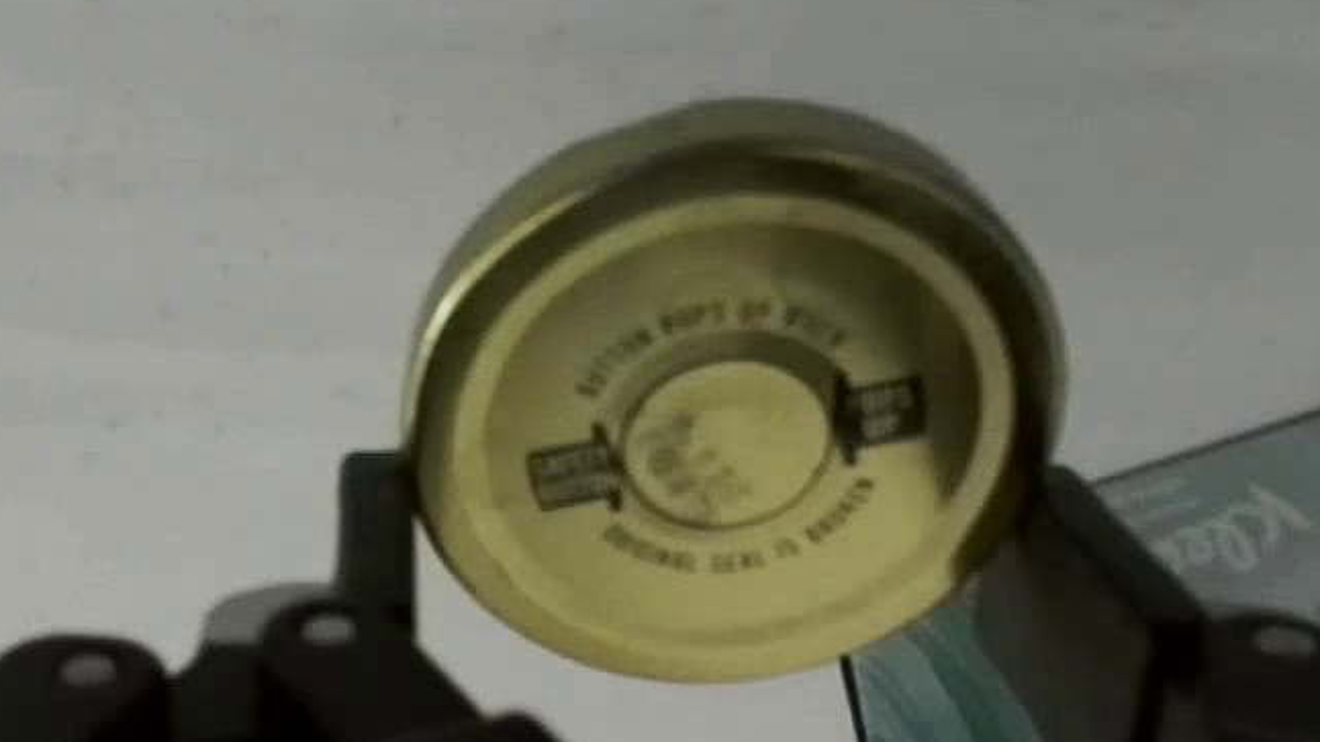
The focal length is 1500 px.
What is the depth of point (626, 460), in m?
0.16
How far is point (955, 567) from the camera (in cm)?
16.9
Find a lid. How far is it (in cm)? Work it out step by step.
Pixel: (736, 426)
Edge pixels: (418, 466), (1048, 316)
Size in the image = sqrt((1048 - 418)^2 + (466 - 316)^2) = 648 px
Physical size: about 6.7 cm
Depth = focal length * physical size / size in the image = 1500 * 6.7 / 648 = 15.5 cm
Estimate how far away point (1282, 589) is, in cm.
23.9
